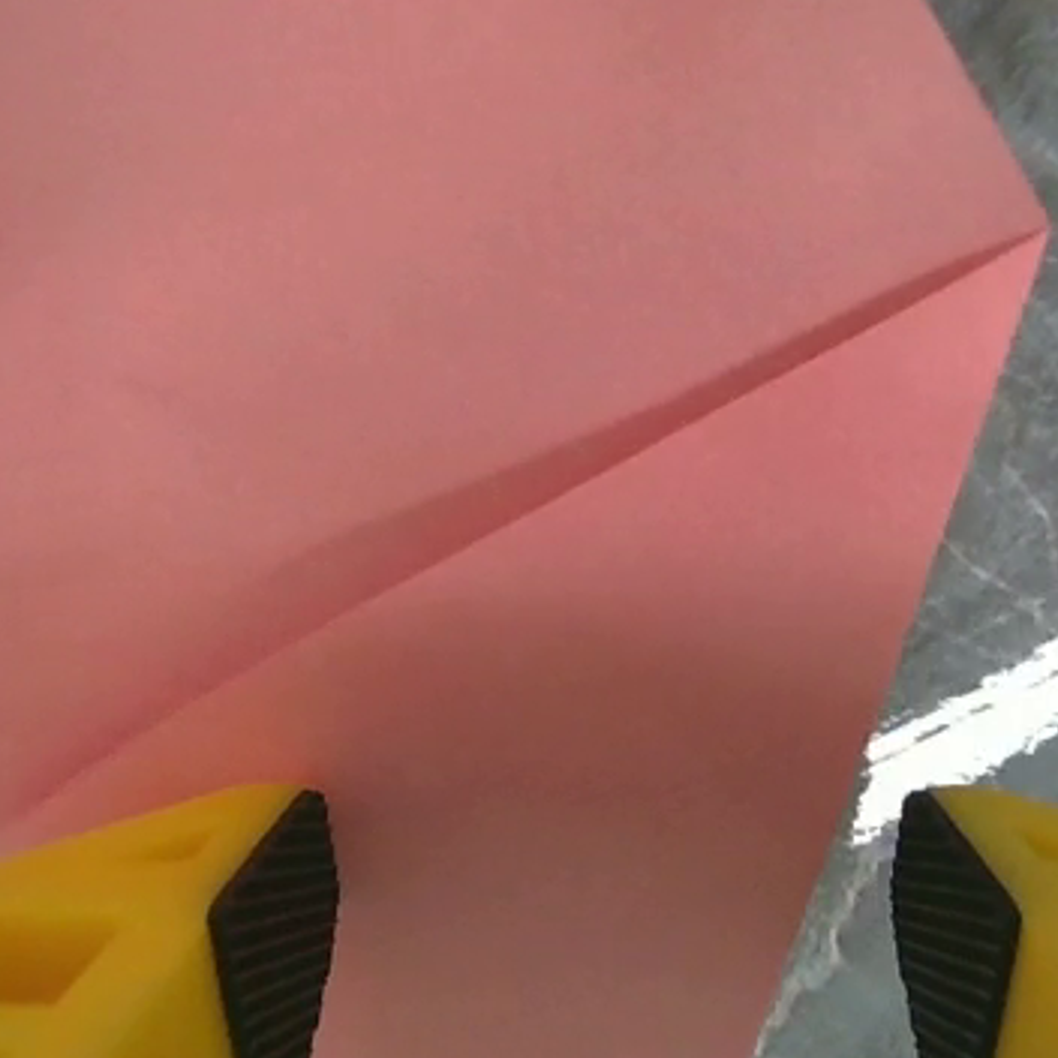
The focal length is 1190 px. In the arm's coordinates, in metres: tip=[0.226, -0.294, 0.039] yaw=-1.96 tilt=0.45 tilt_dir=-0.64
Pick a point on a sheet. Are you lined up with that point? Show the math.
Sheet: at (256, 220)
Where the gripper would land: (582, 728)
Error right in the picture ≈ -0.025 m
Error up in the picture ≈ 0.049 m
Picture right, in the arm's axes = (cos(yaw), sin(yaw)) = (cos(-1.96), sin(-1.96)) = (-0.379, -0.925)
Picture up, in the arm's axes = (-sin(yaw), cos(yaw)) = (0.925, -0.379)
Move = error right · picture right + error up · picture up = -0.025 · (-0.379, -0.925) + 0.049 · (0.925, -0.379) = (0.055, 0.005) m
New position = tip + move = (0.226, -0.294) + (0.055, 0.005) = (0.281, -0.289) m
Distance to move = √(0.055² + 0.005²) = 0.055 m
Lined up (within 0.02 m)? 0.055 ≥ 0.02, so no
